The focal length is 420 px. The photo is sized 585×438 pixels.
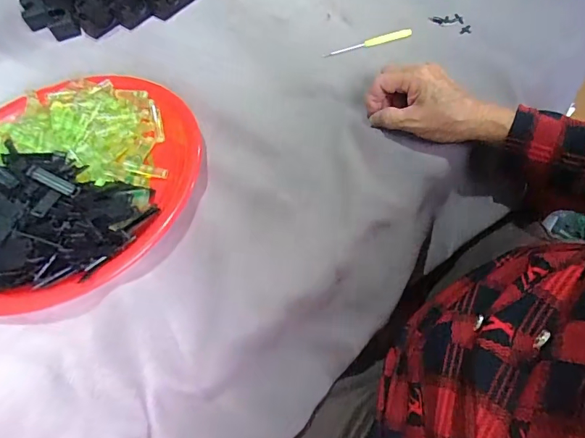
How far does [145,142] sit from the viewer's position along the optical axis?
0.480 metres

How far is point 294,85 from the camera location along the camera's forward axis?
0.499 m

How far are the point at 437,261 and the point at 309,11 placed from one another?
1.212ft

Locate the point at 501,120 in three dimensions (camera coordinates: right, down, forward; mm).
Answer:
(199, -93, 367)

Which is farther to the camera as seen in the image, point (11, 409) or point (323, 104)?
point (323, 104)

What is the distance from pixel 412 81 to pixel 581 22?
0.293m

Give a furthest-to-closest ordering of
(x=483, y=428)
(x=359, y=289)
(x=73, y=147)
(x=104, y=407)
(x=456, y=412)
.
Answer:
(x=73, y=147) > (x=359, y=289) > (x=104, y=407) > (x=456, y=412) > (x=483, y=428)

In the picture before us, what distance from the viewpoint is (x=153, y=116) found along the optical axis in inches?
18.92

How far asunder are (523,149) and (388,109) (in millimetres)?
138

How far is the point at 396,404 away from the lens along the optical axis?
365mm

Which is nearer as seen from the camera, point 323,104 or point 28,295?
point 28,295

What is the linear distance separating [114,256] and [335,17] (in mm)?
393

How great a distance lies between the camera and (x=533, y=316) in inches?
10.76

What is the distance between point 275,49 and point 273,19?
5.4cm

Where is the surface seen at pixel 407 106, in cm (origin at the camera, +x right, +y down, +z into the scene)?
(11.8, -11.5, 40.5)

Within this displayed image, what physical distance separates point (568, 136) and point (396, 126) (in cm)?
16.1

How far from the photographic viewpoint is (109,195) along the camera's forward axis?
42.3 centimetres

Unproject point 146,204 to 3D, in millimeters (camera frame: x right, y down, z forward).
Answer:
(-131, -17, 426)

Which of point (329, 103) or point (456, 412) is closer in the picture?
point (456, 412)

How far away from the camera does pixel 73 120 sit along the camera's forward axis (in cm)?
46.3

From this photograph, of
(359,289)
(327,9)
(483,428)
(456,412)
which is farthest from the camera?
(327,9)

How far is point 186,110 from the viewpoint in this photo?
18.71 inches

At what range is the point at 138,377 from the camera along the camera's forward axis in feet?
1.202
